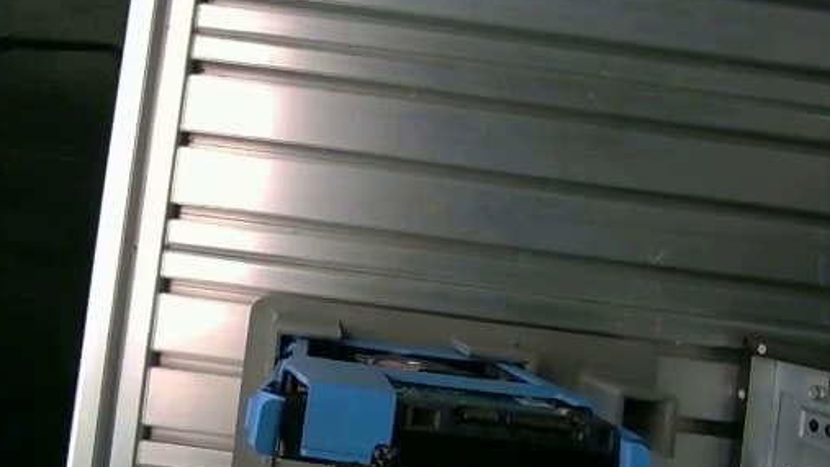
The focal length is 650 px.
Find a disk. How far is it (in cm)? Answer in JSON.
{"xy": [454, 408], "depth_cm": 19.3}
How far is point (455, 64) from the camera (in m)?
0.351
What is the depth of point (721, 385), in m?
0.346
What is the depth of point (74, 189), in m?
1.148
